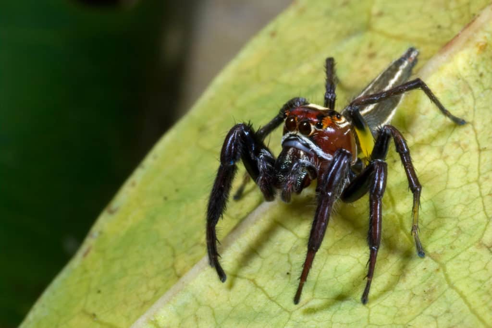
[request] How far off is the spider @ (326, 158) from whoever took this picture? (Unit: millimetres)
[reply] 35
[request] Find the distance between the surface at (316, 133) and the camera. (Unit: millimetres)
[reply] 35
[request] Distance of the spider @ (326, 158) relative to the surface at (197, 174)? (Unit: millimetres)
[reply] 7
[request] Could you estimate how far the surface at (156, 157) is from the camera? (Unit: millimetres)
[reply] 40
